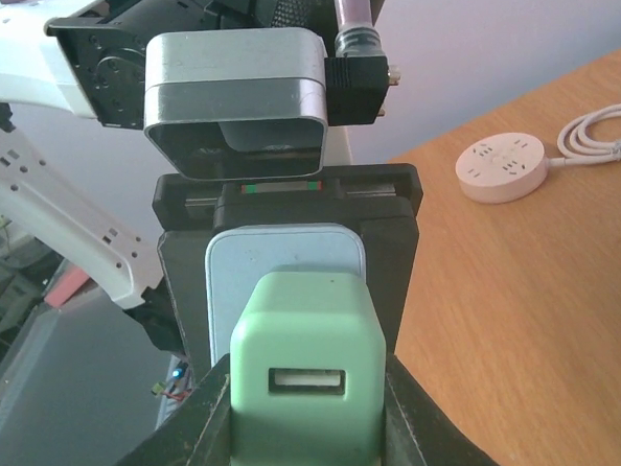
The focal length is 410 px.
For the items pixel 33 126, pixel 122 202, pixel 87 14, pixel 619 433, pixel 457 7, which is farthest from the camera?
pixel 122 202

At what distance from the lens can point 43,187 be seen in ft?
1.175

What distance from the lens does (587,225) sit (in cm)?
41.0

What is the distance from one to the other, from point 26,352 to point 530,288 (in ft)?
2.889

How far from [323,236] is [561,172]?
467 millimetres

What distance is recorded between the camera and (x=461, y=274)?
441 millimetres

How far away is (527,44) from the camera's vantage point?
0.622m

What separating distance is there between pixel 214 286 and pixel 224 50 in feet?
0.195

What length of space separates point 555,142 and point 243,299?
1.735 feet

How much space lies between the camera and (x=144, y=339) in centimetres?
63.3

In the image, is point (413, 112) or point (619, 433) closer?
point (619, 433)

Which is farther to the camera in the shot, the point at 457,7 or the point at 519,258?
the point at 457,7

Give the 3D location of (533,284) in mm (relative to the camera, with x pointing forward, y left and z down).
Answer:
(393, -213, 49)

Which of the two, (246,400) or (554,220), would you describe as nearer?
(246,400)

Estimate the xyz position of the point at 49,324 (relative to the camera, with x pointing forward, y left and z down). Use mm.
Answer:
(825, 532, 187)

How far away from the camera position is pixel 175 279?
131mm

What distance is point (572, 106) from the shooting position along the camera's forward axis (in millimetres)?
544

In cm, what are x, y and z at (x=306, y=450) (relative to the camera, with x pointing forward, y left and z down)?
(7.9, 0.1, 4.2)

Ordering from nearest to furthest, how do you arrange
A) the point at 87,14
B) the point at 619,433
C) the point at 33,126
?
the point at 87,14 → the point at 619,433 → the point at 33,126

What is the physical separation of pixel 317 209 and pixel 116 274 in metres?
0.327

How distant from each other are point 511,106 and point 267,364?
0.647 m

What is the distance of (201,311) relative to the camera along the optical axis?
0.128 m

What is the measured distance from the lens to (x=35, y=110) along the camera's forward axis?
2.094ft
